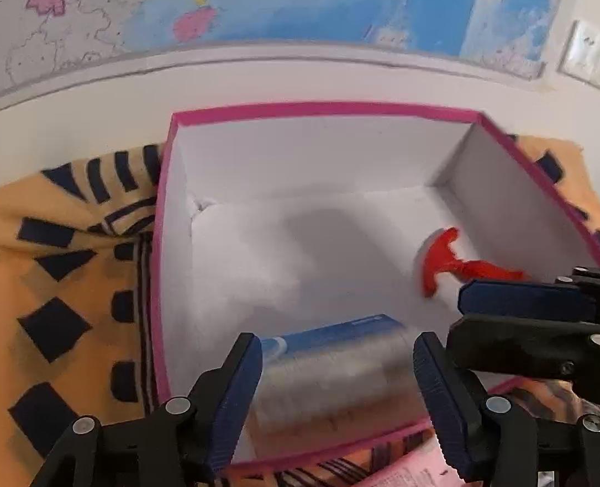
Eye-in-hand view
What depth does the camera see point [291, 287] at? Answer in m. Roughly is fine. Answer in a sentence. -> Point [291, 287] appears at a camera distance of 0.26 metres.
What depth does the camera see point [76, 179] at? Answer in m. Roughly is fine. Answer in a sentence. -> Point [76, 179] appears at a camera distance of 0.26 metres.
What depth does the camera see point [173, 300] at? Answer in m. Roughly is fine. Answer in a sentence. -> Point [173, 300] appears at a camera distance of 0.17 metres.
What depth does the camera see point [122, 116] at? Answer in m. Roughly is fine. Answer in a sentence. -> Point [122, 116] appears at a camera distance of 0.27 metres.
